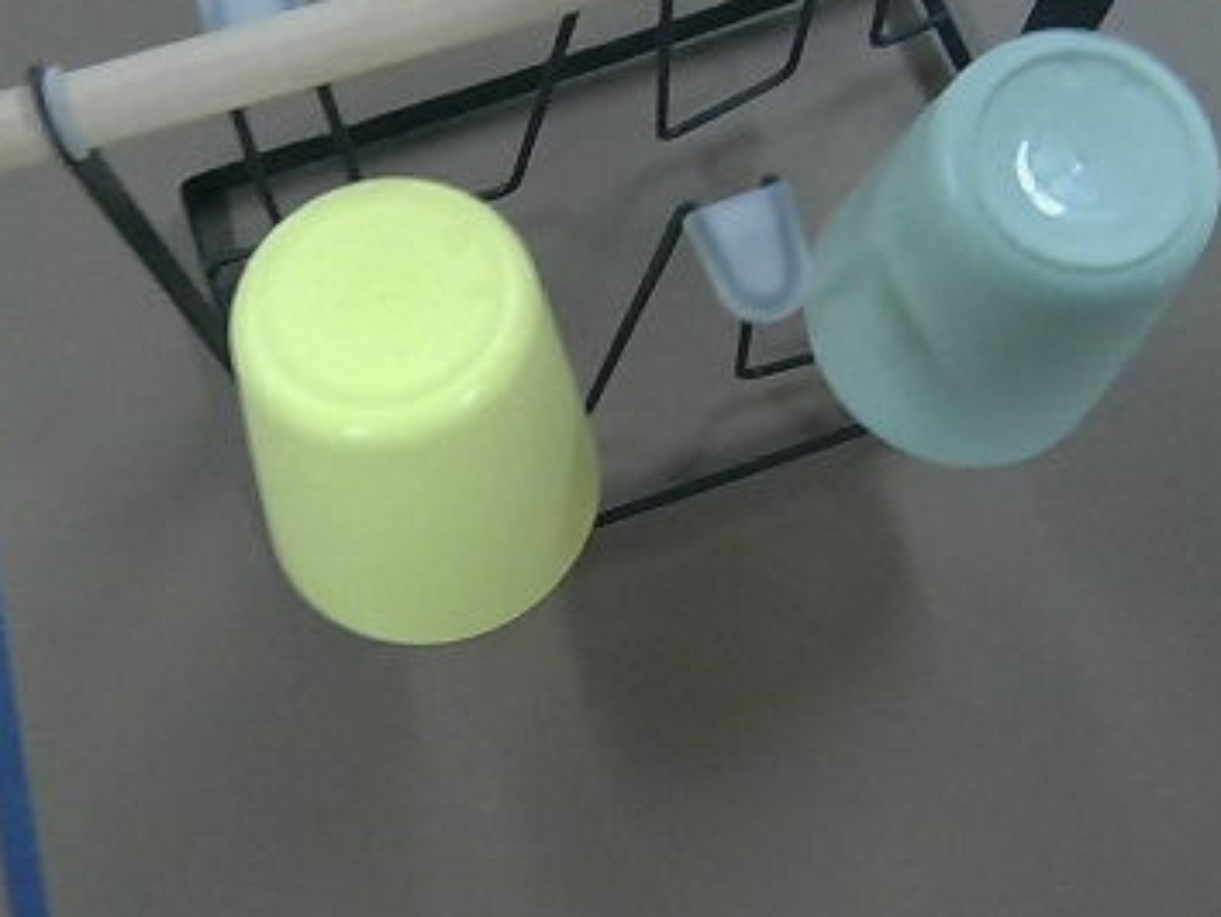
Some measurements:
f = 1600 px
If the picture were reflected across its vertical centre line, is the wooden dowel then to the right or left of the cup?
Right

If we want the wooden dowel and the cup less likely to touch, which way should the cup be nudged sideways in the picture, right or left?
Right

